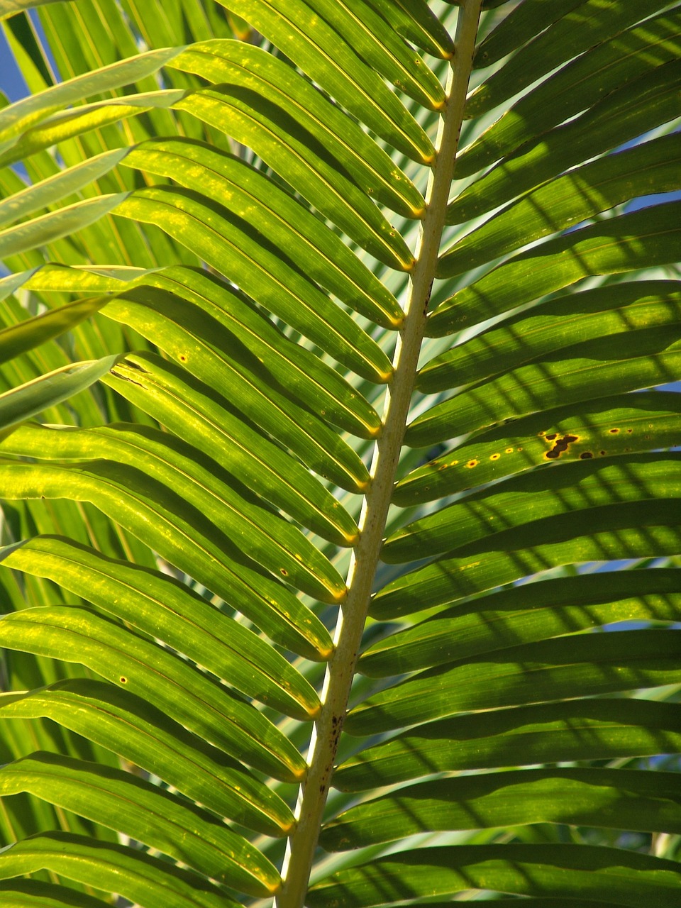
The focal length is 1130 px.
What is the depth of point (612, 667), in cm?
106.4
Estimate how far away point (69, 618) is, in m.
1.062
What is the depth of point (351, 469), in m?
1.126
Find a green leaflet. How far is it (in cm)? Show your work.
Location: (243, 345)
Edge pixels: (137, 282), (379, 424)
Span in the image = √((379 - 137)² + (424 - 282)²) = 281 px
Actual span ≈ 27.0 cm
Distance from the camera = focal length × actual span / span in the image = 1130 × 27.0 / 281 = 108.6 cm
